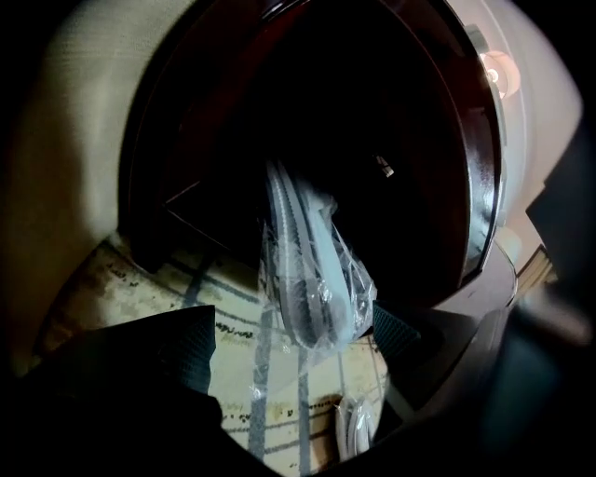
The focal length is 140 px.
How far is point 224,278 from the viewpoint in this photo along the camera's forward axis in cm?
20.7

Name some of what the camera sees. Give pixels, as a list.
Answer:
- slippers (312, 271)
- clear plastic bag (350, 279)

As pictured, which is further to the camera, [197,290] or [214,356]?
[197,290]

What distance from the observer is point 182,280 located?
15.6 centimetres

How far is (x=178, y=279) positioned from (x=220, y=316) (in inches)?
3.01

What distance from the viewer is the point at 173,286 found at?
0.14 metres

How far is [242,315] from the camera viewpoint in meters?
0.19

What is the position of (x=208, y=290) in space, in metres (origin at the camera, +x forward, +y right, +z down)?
(0.176, -0.124, 0.080)

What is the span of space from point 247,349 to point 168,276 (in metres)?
0.15

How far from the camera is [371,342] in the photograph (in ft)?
1.32

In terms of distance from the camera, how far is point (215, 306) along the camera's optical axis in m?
0.17

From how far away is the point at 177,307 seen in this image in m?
0.13

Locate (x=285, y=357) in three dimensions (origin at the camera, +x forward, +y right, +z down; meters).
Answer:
(0.188, -0.016, 0.201)

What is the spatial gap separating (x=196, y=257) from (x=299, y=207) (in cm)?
17.9

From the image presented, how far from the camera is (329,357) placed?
0.24 metres

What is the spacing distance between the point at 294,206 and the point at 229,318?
17.8 centimetres
